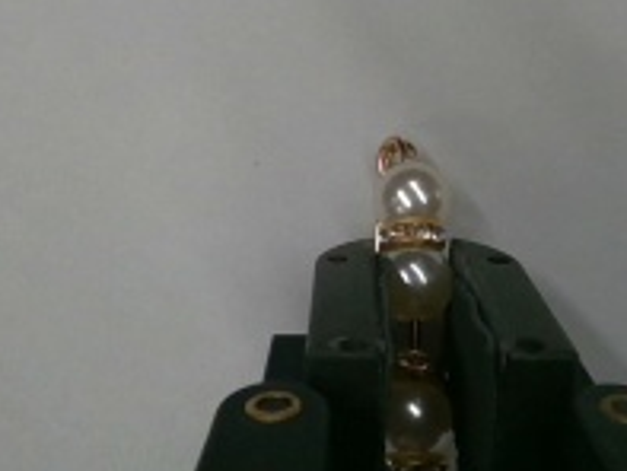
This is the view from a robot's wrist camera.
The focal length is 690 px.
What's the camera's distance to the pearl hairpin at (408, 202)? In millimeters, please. 90
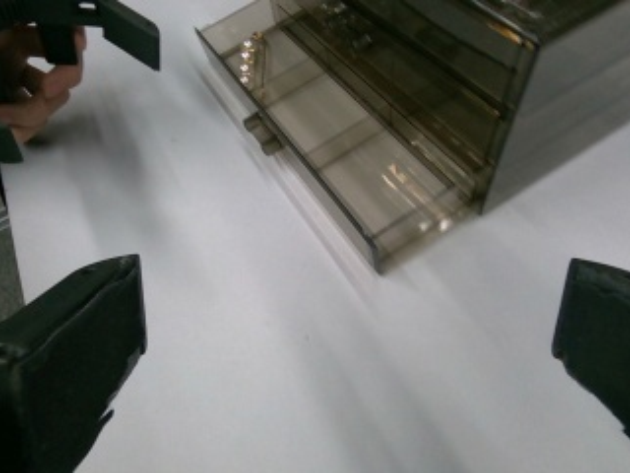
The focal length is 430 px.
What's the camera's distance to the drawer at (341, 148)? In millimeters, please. 266
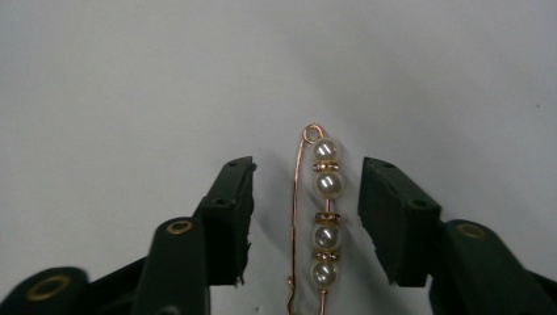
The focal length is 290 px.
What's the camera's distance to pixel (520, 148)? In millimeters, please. 103
